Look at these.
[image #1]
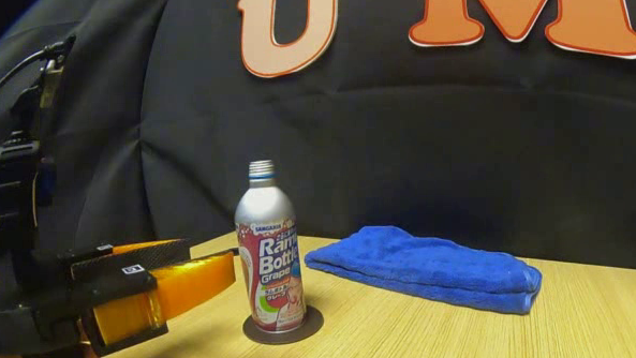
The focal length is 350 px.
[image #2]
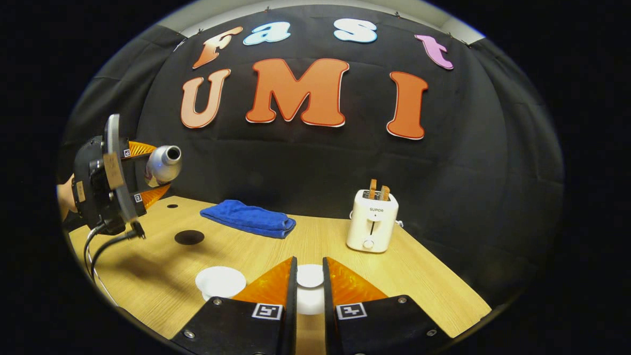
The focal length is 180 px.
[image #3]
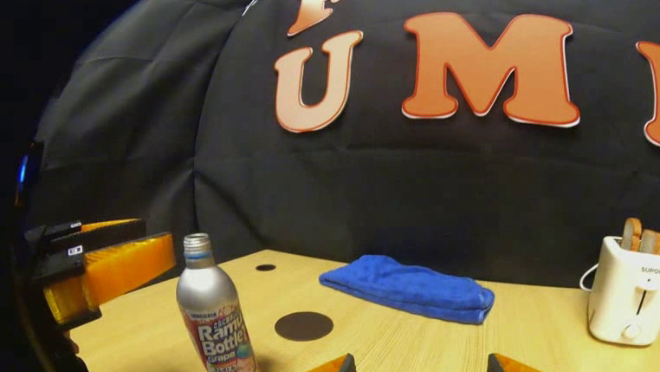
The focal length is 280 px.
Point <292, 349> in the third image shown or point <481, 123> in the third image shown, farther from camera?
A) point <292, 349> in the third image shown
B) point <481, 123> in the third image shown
B) point <481, 123> in the third image shown
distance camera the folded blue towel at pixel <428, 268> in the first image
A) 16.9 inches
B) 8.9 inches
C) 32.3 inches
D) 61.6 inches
A) 16.9 inches
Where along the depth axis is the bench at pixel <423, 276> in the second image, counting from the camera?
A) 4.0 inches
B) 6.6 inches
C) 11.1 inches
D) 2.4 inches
C) 11.1 inches
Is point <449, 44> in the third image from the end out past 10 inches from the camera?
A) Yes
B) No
A) Yes
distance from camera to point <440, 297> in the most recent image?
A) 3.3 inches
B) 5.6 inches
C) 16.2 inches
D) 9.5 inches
C) 16.2 inches
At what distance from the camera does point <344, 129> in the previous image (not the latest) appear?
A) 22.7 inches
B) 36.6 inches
A) 22.7 inches
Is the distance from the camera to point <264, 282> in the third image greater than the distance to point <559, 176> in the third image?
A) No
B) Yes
B) Yes
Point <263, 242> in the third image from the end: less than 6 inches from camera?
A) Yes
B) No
B) No
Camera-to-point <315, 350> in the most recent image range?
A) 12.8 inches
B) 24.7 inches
A) 12.8 inches
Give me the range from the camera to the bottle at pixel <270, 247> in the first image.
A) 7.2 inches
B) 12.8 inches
B) 12.8 inches
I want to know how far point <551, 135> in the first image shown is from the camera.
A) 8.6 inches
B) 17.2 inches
B) 17.2 inches
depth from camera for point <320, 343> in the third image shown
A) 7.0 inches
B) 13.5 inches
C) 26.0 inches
B) 13.5 inches
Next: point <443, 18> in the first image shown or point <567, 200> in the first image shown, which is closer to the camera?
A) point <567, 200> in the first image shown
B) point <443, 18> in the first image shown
A) point <567, 200> in the first image shown
